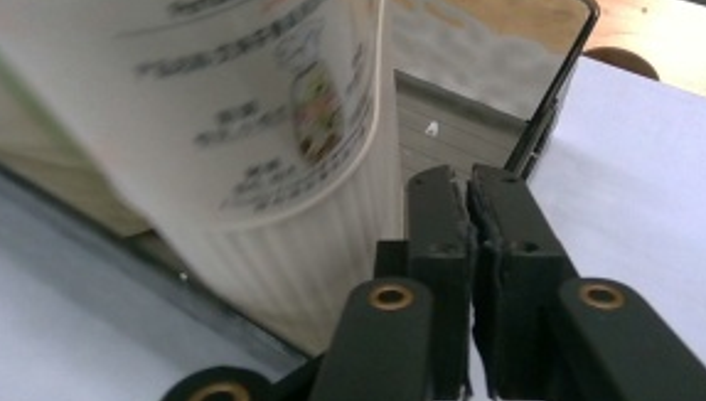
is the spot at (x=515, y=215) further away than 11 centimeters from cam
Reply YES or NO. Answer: NO
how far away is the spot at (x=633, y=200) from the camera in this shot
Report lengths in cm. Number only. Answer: 21.6
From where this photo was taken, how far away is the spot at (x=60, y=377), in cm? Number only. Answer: 21.1
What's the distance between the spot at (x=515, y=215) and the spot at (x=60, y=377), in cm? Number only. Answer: 19.2
